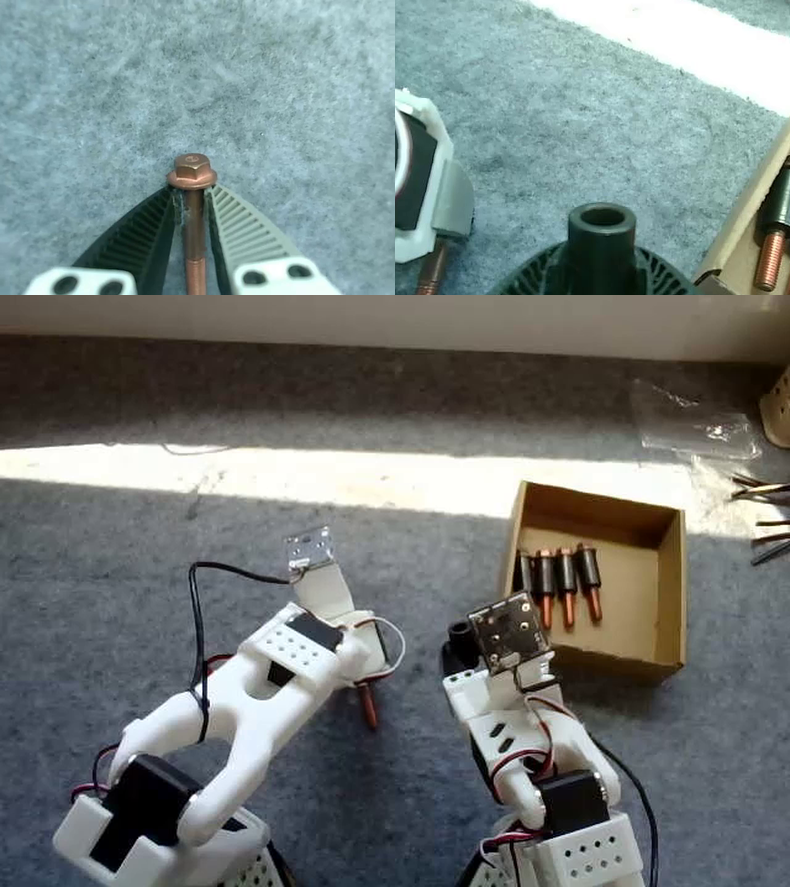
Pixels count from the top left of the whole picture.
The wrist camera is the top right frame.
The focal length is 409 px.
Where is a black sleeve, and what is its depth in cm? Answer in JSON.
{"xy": [600, 269], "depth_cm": 10.7}
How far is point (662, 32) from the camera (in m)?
0.28
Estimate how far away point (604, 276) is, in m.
0.11
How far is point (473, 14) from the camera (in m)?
0.27
